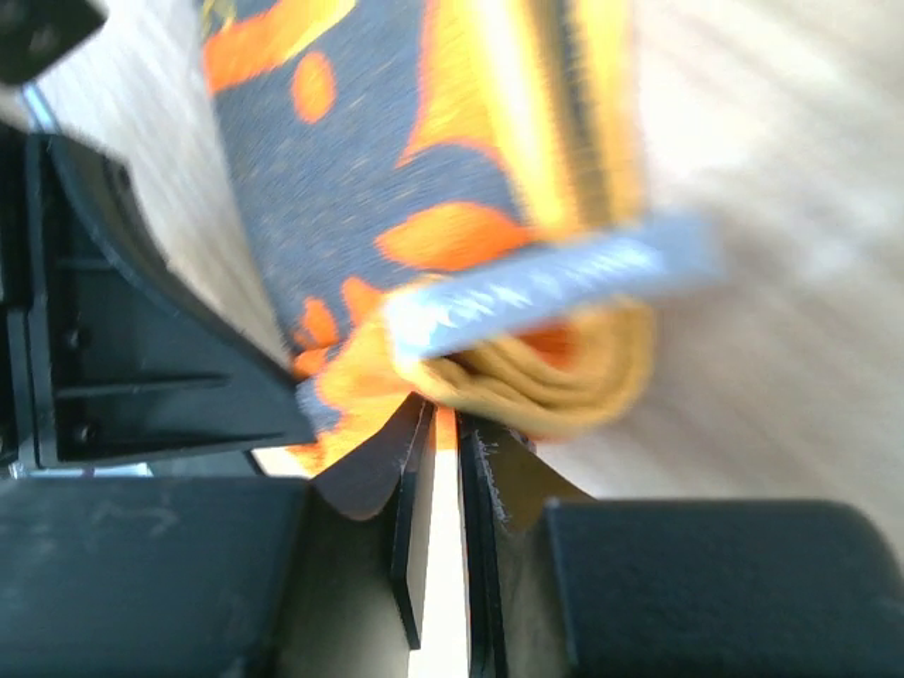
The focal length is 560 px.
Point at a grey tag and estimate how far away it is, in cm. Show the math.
Location: (667, 257)
Opposite edges: (543, 250), (559, 315)
Apparent size = √((559 − 543)² + (315 − 250)²) = 67 px
True size ≈ 1.3 cm
Depth = focal length × true size / apparent size = 560 × 1.3 / 67 = 10.9 cm
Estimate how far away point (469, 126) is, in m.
0.13
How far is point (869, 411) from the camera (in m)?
0.10
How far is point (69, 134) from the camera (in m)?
0.16
